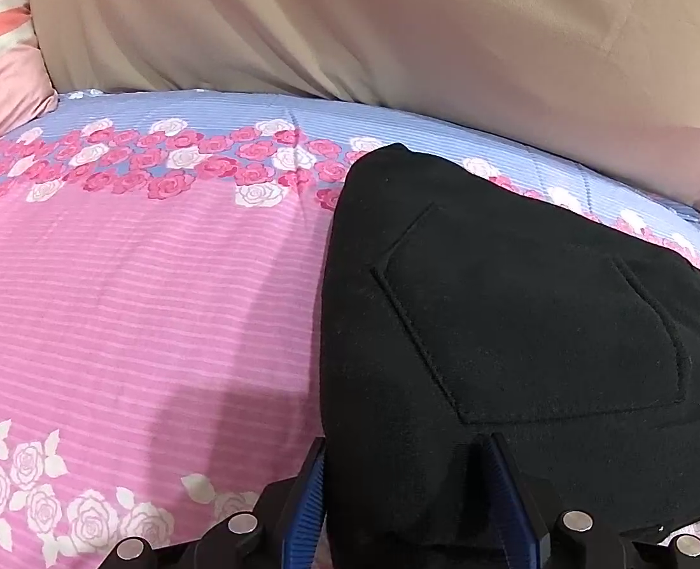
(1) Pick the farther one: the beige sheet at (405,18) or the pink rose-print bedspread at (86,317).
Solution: The farther one is the beige sheet.
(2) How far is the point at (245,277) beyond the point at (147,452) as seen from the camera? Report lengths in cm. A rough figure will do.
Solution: Roughly 7cm farther from the camera.
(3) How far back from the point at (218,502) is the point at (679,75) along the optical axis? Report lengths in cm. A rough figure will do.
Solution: Estimated 10cm.
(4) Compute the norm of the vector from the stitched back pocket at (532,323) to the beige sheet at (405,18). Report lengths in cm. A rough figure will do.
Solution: It comes to 30cm.
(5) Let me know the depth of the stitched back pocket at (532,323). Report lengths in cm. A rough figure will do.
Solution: Its depth is about 13cm.
